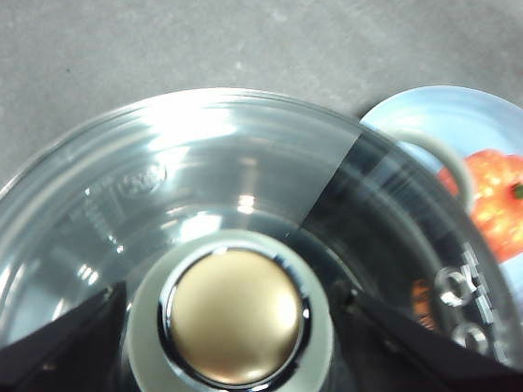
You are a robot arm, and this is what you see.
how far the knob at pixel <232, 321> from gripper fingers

0.9 cm

